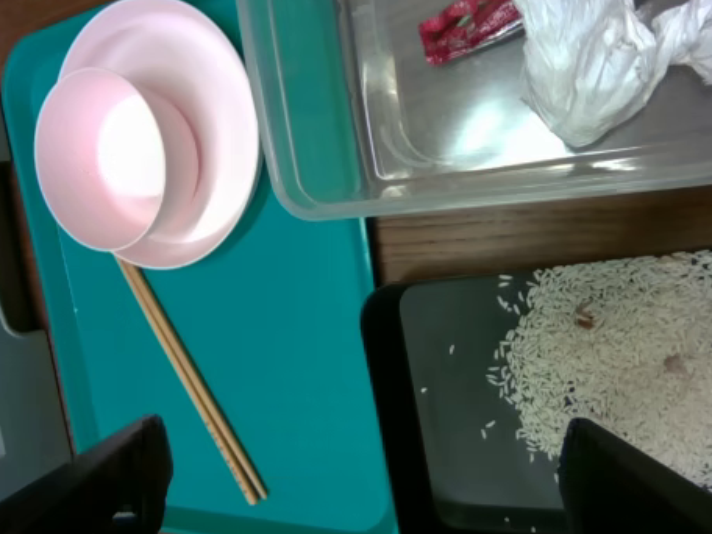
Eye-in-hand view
1. What two moves in the plane at right angles to the fingers would put the TCP in line with the chopstick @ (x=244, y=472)?
left: 0.093 meters / down: 0.241 meters
2. How far apart sideways are the gripper tips and the white tissue @ (x=597, y=58), and in what direction?
right: 0.099 meters
3. What vertical offset, in the gripper frame, lies between the white round dish @ (x=150, y=39) and the gripper's approach axis?
up: 0.064 meters
